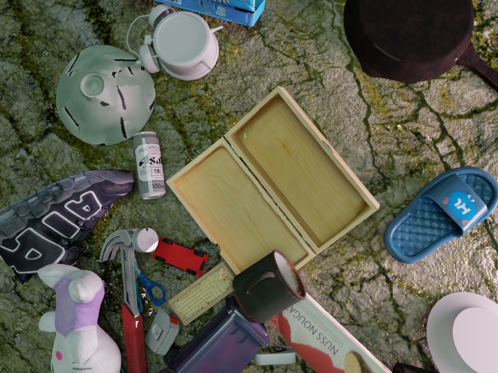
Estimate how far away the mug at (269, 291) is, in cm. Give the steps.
Edges: (238, 304), (296, 270)
True span ≈ 9.9 cm
Apparent span = √((296 − 238)² + (304 − 270)²) = 67 px
Focal length ≈ 490 px
Depth = focal length × true span ÷ apparent span = 490 × 9.9 ÷ 67 = 72.4 cm
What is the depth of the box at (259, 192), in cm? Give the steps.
Edges: (227, 131), (322, 251)
True span ≈ 24.9 cm
Apparent span = √((322 − 227)² + (251 − 131)²) = 153 px
Depth = focal length × true span ÷ apparent span = 490 × 24.9 ÷ 153 = 79.7 cm
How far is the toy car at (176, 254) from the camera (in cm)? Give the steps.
Edges: (156, 247), (205, 267)
True span ≈ 8.6 cm
Apparent span = √((205 − 156)² + (267 − 247)²) = 53 px
Depth = focal length × true span ÷ apparent span = 490 × 8.6 ÷ 53 = 79.5 cm
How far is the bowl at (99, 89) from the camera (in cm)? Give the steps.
Edges: (106, 45), (106, 145)
True span ≈ 16.7 cm
Apparent span = 145 − 45 = 100 px
Depth = focal length × true span ÷ apparent span = 490 × 16.7 ÷ 100 = 81.8 cm
